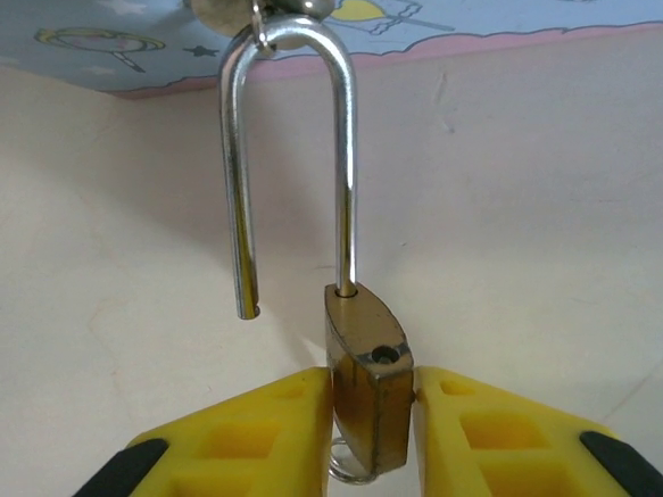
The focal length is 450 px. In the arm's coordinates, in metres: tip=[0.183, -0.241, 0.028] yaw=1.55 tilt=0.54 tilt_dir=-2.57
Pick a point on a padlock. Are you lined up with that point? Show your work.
Padlock: at (366, 366)
Where the gripper would land: (371, 389)
Offset right in the image ≈ 0.004 m
Offset up in the image ≈ 0.009 m
Image right, in the arm's axes = (cos(yaw), sin(yaw)) = (cos(1.55), sin(1.55)) = (0.021, 1.000)
Image up, in the arm's axes = (-sin(yaw), cos(yaw)) = (-1.000, 0.021)
Move = offset right × image right + offset up × image up = 0.004 × (0.021, 1.000) + 0.009 × (-1.000, 0.021) = (-0.009, 0.004) m
New position = tip + move = (0.183, -0.241) + (-0.009, 0.004) = (0.174, -0.237) m
Distance to move = √((-0.009)² + 0.004²) = 0.010 m
Lined up (within 0.02 m)? 0.010 < 0.02, so yes
